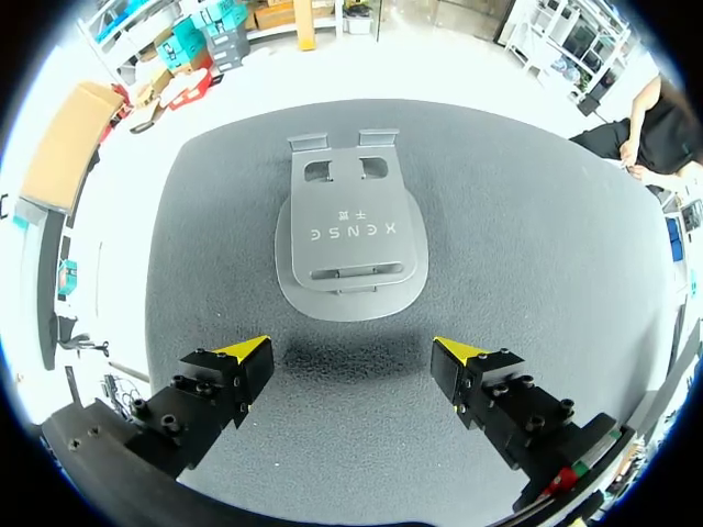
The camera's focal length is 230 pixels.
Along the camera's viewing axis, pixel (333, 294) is 118 mm out.
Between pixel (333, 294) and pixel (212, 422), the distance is 84 mm.
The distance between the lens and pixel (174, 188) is 135 mm.
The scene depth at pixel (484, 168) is 138 mm.
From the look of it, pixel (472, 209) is 131 mm from the camera.
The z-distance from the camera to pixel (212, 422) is 46 mm.
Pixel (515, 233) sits 128 mm from the camera.
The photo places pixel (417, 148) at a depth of 140 mm.
